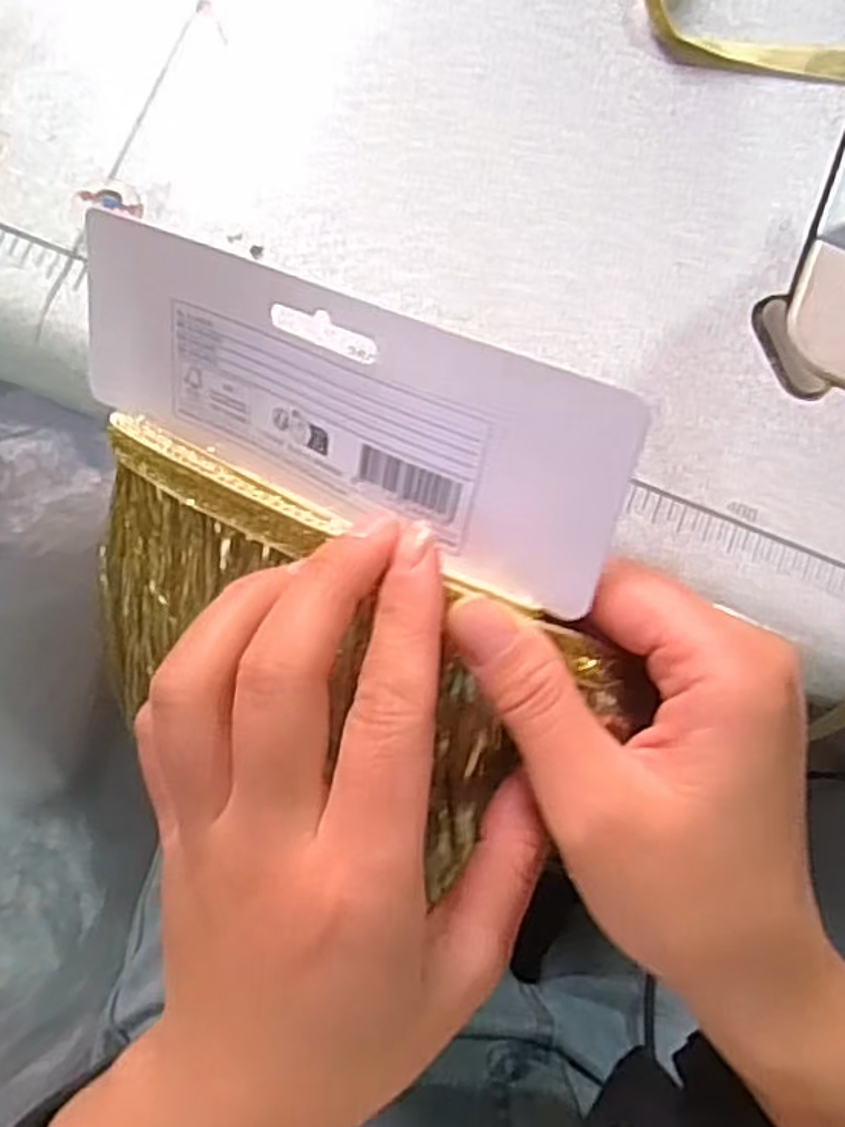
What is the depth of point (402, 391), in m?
0.216
